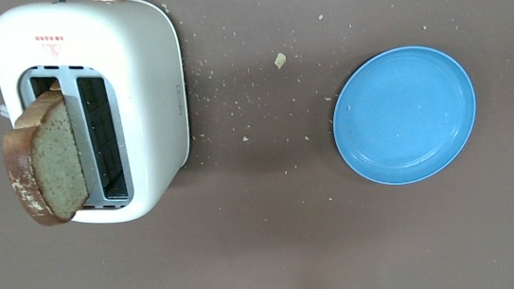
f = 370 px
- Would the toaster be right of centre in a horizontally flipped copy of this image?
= yes
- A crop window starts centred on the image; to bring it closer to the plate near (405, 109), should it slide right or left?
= right
